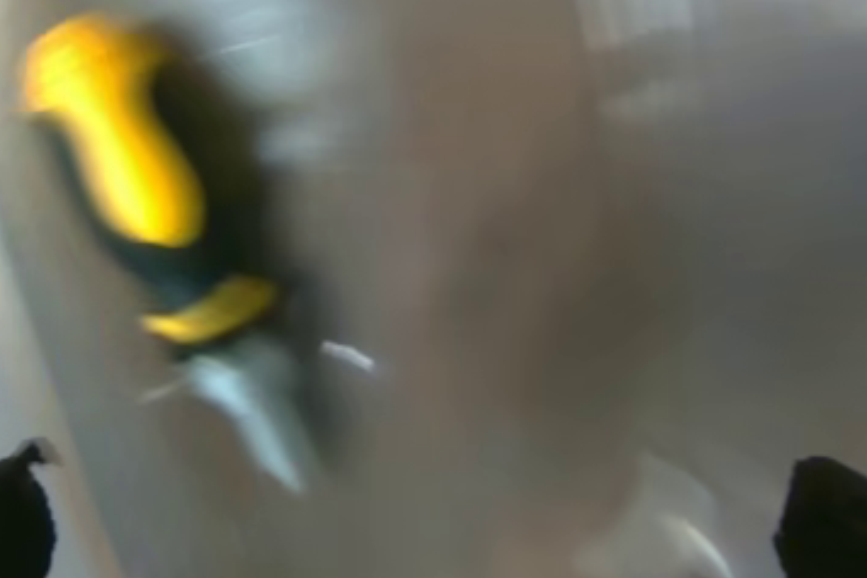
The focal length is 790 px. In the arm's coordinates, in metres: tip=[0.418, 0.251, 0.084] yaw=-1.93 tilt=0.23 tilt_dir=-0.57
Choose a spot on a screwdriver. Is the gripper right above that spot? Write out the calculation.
Screwdriver: at (154, 180)
Spot straight below the gripper: (391, 297)
Error right in the picture: about -0.047 m
Error up in the picture: about 0.032 m
Picture right, in the arm's axes = (cos(yaw), sin(yaw)) = (cos(-1.93), sin(-1.93)) = (-0.352, -0.936)
Picture up, in the arm's axes = (-sin(yaw), cos(yaw)) = (0.936, -0.352)
Move = error right * picture right + error up * picture up = -0.047 * (-0.352, -0.936) + 0.032 * (0.936, -0.352) = (0.046, 0.033) m
Goal = tip + move = (0.418, 0.251) + (0.046, 0.033) = (0.464, 0.284) m
Distance to move = sqrt(0.046^2 + 0.033^2) = 0.057 m
Lined up (within 0.02 m)? 0.057 >= 0.02, so no
